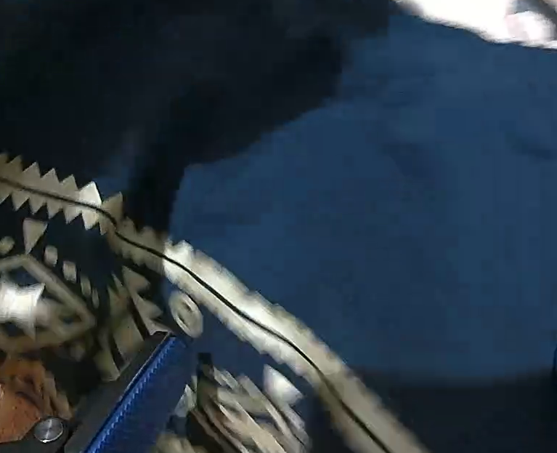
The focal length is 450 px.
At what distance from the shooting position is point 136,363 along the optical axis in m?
0.099

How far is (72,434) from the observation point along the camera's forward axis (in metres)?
0.074

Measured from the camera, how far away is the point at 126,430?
8.3 centimetres

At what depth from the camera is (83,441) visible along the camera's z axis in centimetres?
7.2
